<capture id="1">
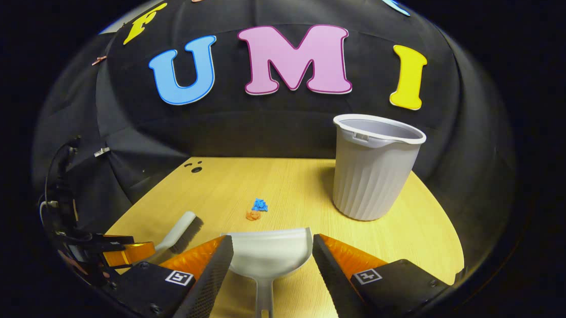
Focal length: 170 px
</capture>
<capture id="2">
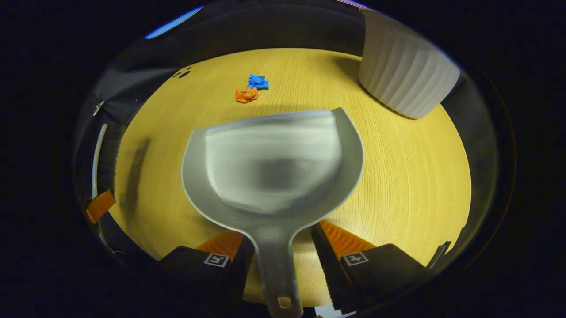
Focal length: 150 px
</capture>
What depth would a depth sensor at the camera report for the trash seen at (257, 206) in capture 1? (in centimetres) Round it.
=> 43 cm
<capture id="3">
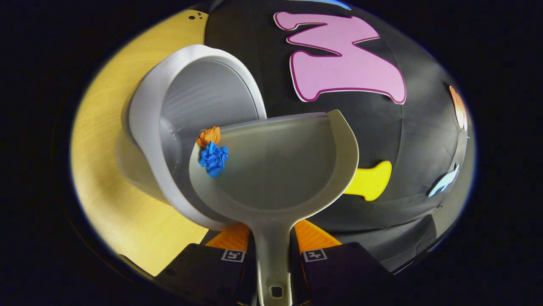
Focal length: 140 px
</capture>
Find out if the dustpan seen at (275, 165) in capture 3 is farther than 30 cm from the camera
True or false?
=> False
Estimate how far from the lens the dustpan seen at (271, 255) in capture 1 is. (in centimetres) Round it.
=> 29 cm
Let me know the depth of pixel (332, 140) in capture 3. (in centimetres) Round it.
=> 16 cm
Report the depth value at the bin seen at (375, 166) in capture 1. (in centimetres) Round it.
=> 27 cm
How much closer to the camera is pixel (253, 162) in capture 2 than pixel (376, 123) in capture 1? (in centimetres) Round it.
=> 23 cm
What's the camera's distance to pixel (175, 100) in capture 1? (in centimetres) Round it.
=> 52 cm
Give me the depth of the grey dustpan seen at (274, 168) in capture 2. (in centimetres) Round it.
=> 17 cm
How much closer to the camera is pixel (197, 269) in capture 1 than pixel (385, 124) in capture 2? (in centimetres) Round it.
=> 11 cm
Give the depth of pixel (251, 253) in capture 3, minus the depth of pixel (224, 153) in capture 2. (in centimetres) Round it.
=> -11 cm
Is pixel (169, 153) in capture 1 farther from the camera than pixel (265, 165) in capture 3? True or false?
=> True
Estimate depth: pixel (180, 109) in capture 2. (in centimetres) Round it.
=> 23 cm
